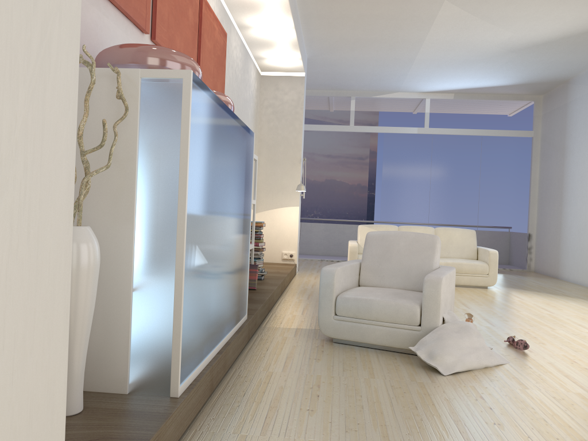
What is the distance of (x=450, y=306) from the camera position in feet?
13.0

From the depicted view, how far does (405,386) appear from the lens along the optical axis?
116 inches

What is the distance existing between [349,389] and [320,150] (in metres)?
14.0

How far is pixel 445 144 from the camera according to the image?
10531mm

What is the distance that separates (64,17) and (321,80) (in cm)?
912

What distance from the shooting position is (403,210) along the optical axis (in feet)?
34.8

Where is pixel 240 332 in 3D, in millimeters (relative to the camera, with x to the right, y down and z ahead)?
(-360, 752, 3412)

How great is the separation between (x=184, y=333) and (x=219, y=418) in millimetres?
473

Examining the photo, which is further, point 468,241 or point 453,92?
point 453,92

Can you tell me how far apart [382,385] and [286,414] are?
735 millimetres

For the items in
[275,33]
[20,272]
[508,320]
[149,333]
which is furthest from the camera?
[275,33]

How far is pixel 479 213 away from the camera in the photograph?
10.5 m

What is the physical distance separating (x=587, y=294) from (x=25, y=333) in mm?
7907

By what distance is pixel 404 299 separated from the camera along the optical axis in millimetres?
3712

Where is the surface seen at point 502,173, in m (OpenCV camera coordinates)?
(4.27, -0.96, 10.44)

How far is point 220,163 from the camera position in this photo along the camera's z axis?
276 cm

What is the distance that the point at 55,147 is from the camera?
1.10 meters

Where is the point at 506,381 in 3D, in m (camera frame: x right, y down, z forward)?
(1.30, 0.99, 3.12)

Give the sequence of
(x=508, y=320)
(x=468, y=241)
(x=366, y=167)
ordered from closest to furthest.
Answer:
(x=508, y=320) → (x=468, y=241) → (x=366, y=167)

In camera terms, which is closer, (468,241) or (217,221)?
(217,221)

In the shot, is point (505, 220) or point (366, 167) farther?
point (366, 167)

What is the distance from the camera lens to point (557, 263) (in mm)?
9270

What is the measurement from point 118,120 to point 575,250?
338 inches
